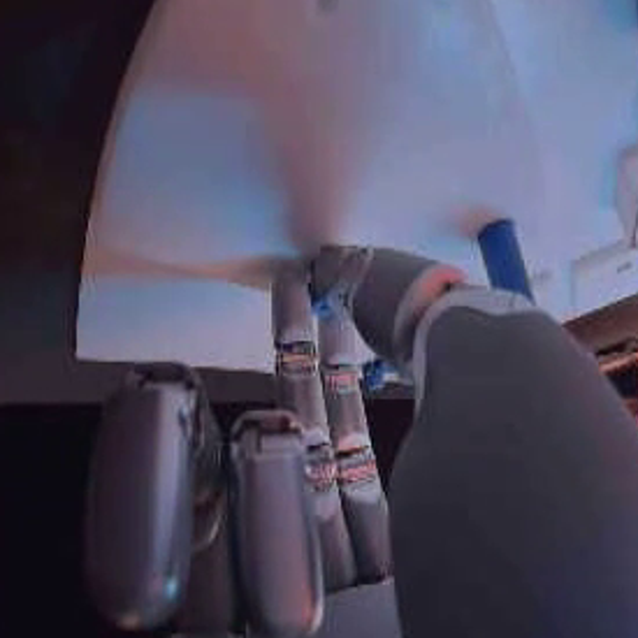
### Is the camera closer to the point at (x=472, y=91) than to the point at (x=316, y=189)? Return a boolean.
true

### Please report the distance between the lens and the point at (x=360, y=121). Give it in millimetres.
82 mm

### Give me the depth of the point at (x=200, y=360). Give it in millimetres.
209 mm

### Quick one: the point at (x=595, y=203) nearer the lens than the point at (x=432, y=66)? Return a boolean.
false

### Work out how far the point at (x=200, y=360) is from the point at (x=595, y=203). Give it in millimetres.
244 mm

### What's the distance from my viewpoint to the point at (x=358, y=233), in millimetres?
122 mm

